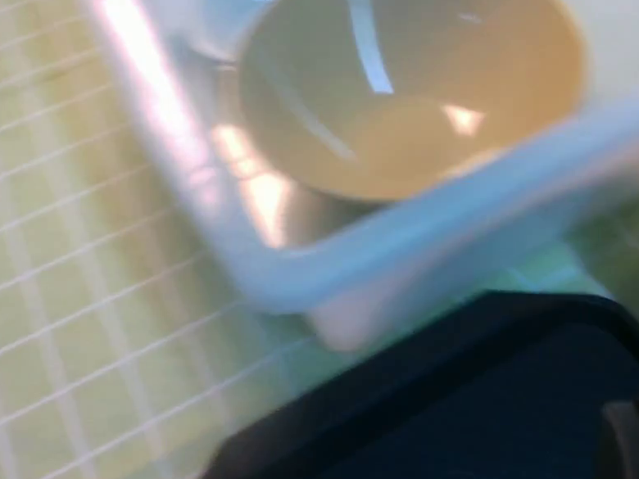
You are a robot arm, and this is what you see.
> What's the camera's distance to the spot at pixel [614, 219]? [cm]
47 centimetres
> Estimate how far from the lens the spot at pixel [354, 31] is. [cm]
54 centimetres
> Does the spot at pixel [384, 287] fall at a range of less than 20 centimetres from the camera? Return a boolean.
false
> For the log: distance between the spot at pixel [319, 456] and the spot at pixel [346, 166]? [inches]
8 inches
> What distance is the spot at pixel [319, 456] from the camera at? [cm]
41 centimetres
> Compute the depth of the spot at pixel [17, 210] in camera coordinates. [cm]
56 centimetres
